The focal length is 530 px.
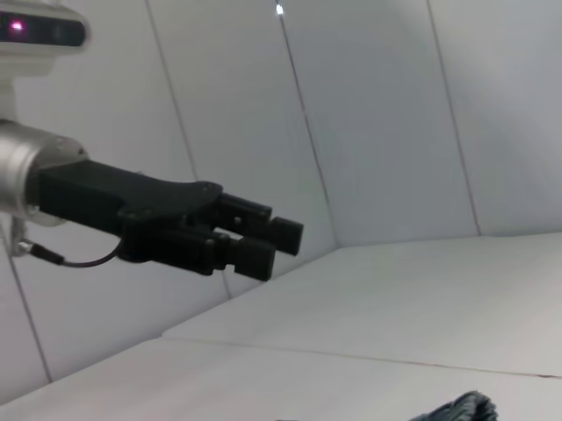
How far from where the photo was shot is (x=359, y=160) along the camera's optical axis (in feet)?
4.225

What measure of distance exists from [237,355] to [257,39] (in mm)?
761

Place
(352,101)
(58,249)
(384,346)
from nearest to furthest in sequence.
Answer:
1. (384,346)
2. (58,249)
3. (352,101)

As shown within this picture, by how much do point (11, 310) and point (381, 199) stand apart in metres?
0.813

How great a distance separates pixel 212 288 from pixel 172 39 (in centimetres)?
51.8

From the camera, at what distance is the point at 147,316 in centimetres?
100.9

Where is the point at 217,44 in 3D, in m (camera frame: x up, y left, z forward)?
(0.364, 0.150, 1.158)

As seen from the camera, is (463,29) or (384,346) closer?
(384,346)

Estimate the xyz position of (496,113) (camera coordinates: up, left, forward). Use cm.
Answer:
(19.5, -41.5, 106.0)

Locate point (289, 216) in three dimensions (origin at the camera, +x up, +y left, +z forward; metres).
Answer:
(-0.010, -0.007, 1.278)

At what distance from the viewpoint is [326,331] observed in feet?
2.597

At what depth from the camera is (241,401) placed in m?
0.620

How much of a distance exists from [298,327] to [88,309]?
37.4cm

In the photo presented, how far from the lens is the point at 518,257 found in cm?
94.0

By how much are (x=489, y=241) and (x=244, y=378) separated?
0.646 m

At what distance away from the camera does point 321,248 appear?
135.0 centimetres

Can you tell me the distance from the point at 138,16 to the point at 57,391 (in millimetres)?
690

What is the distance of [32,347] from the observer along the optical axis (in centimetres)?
87.0

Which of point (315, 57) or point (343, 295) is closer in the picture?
point (343, 295)

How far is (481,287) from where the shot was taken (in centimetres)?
81.9

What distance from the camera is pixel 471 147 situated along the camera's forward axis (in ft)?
3.636

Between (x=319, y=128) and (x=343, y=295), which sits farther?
(x=319, y=128)

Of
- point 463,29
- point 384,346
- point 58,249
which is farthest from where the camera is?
point 463,29
